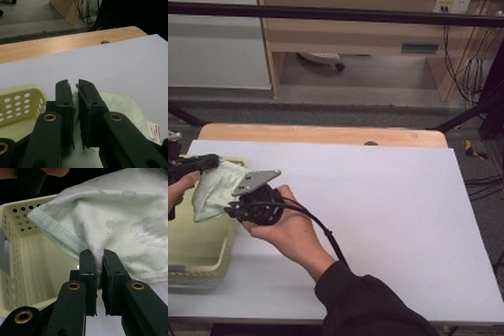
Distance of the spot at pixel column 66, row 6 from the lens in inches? approx. 67.3 inches
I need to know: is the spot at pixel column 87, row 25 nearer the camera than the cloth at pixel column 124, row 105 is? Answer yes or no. no
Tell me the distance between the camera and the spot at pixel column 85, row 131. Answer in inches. approx. 3.3 inches
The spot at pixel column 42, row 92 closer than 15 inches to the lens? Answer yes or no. yes
